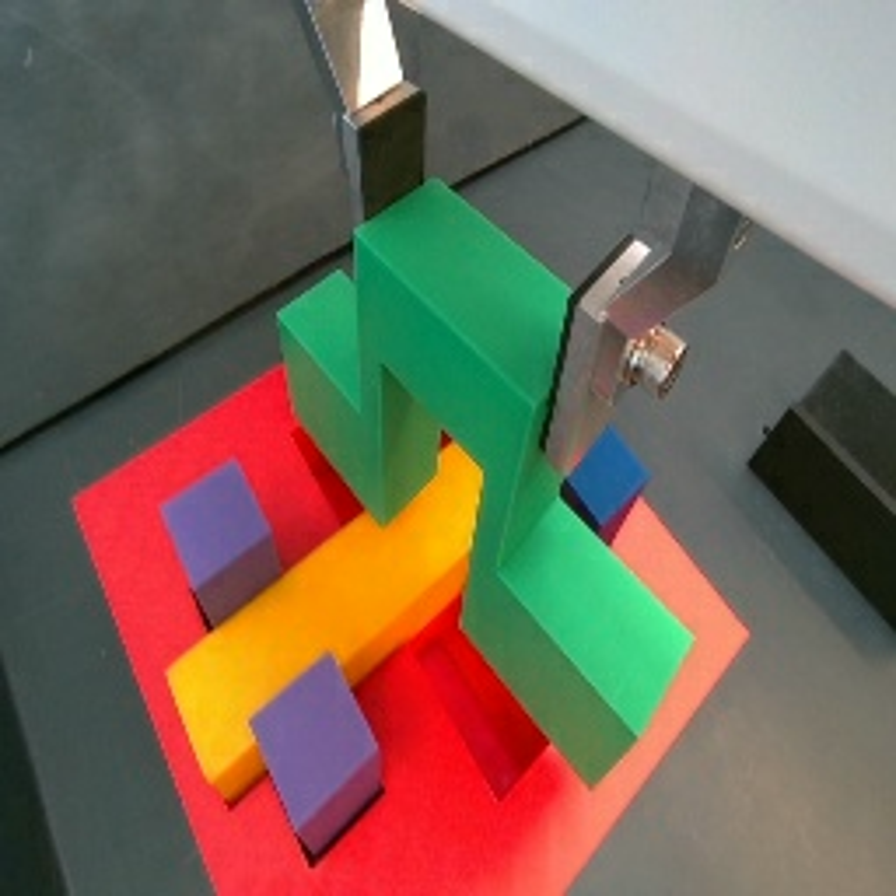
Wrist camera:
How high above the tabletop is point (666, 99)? Point (666, 99) is 25.5 cm above the tabletop.
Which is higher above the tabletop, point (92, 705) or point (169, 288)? The one that's higher is point (169, 288).
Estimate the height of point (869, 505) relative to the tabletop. Point (869, 505) is 4.2 cm above the tabletop.
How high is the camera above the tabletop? The camera is 28.8 cm above the tabletop.
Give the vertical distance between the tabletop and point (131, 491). Point (131, 491) is 5.4 cm above the tabletop.
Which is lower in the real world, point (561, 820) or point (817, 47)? The one that's lower is point (561, 820).
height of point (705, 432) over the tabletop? Measured up from the tabletop, point (705, 432) is at 0.0 cm.
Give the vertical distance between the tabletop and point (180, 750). Relative to the tabletop, the height of point (180, 750) is 5.4 cm.
